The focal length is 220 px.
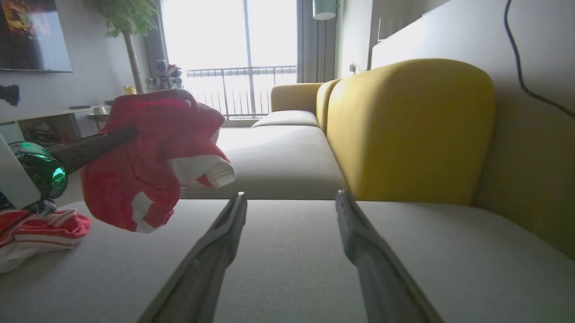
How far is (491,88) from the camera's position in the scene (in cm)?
49.1

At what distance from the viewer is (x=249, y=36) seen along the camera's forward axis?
11.919 feet

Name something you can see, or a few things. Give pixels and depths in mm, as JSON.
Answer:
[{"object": "rounded mustard-yellow backrest cushion", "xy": [404, 130], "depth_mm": 545}]

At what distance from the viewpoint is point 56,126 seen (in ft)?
6.824

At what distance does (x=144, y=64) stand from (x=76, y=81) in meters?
1.150

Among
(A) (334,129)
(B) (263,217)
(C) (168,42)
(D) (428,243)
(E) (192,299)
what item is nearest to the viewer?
(E) (192,299)

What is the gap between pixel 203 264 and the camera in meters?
0.072

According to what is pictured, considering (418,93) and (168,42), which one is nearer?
(418,93)

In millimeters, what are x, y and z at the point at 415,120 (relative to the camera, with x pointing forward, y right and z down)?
(531, 309, -142)

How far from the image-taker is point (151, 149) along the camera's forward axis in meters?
0.238

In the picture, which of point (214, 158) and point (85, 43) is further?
point (85, 43)

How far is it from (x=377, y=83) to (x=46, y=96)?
316.0cm

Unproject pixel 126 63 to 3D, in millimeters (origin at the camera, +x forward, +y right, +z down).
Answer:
(3130, -2340, -1695)

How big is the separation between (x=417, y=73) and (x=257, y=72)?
376.4cm

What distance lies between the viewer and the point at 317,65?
11.576 feet

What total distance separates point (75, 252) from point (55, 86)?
3.016 metres

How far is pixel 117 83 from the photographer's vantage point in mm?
2983

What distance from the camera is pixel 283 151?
94.0cm
